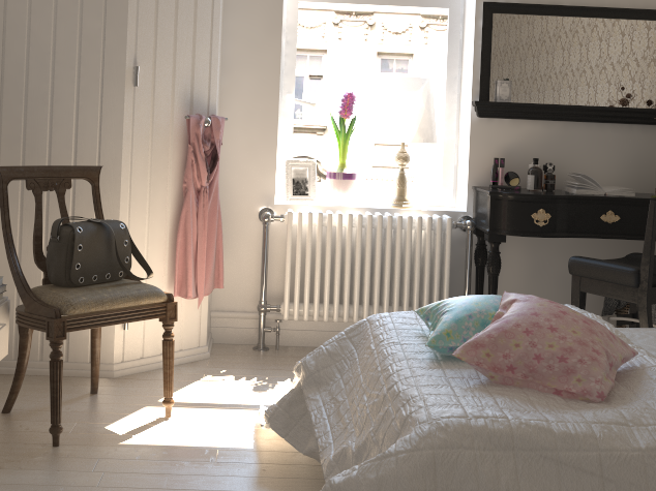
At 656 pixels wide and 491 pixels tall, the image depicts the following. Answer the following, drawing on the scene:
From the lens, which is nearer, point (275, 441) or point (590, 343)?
point (590, 343)

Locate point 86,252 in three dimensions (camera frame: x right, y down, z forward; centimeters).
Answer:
(-85, 3, 322)

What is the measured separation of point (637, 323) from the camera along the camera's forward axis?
162 inches

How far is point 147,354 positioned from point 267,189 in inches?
39.3

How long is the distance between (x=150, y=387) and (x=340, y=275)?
1183 mm

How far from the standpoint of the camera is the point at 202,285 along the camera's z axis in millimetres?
4118

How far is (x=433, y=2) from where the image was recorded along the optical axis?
4.65 meters

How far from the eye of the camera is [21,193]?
149 inches

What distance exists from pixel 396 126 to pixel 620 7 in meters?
1.27

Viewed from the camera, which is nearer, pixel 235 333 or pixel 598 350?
pixel 598 350

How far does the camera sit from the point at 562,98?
14.8 ft

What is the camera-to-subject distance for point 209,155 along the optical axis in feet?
13.5

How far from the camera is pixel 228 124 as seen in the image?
4426 millimetres

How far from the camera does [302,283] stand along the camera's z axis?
4554 mm

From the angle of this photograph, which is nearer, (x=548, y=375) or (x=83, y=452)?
(x=548, y=375)

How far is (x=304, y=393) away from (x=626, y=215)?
206cm

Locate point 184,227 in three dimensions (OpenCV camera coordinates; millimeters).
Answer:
(-628, -78, 4001)

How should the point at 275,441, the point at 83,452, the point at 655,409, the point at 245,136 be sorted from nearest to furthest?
the point at 655,409, the point at 83,452, the point at 275,441, the point at 245,136

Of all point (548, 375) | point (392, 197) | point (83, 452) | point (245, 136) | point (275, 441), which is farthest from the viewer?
point (392, 197)

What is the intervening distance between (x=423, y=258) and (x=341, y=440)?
211 cm

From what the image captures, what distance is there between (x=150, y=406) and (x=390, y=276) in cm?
150

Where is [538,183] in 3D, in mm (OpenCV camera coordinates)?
(994, -297, 4355)

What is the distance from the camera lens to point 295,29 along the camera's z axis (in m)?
4.62
